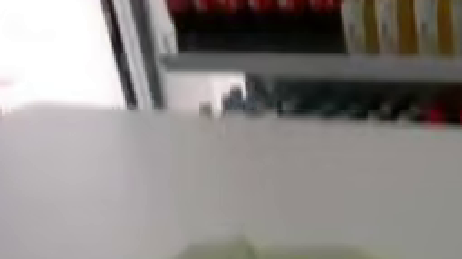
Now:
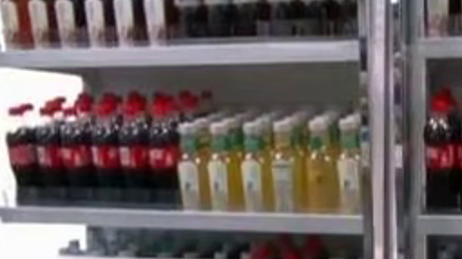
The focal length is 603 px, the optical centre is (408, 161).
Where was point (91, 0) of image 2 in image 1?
out of view
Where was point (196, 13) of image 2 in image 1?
out of view
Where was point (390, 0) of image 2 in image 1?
out of view
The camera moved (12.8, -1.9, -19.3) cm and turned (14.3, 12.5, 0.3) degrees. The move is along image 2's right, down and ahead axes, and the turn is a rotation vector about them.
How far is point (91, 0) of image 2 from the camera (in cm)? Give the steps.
Match in image 1: out of view, so can't triangulate
Depth by eye ≈ 134.8 cm
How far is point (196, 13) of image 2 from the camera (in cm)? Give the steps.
Match in image 1: out of view, so can't triangulate
Depth by eye ≈ 132.5 cm
